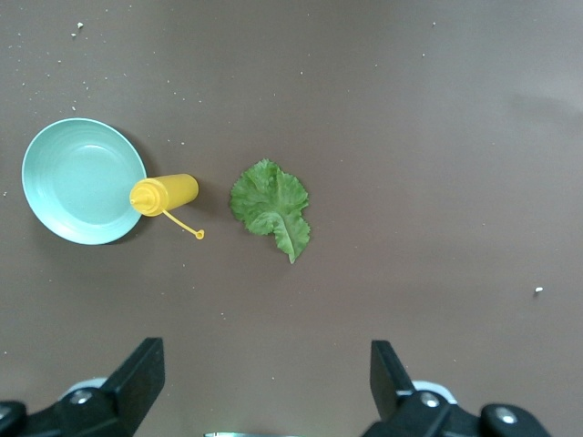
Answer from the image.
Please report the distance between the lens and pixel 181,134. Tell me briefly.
Pixel 181,134 sits 557 mm from the camera.
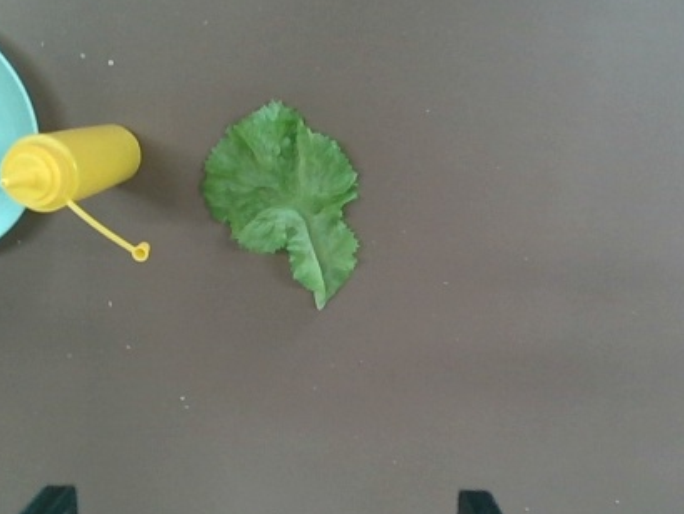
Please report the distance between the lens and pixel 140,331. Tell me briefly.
Pixel 140,331 sits 564 mm from the camera.
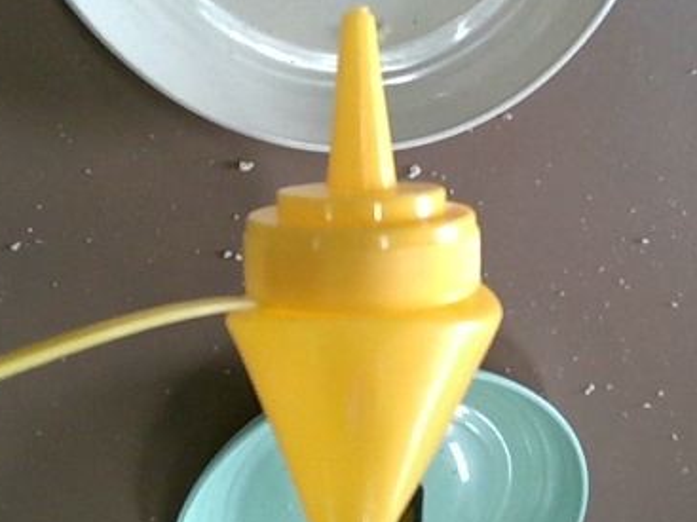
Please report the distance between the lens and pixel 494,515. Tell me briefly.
Pixel 494,515 sits 375 mm from the camera.
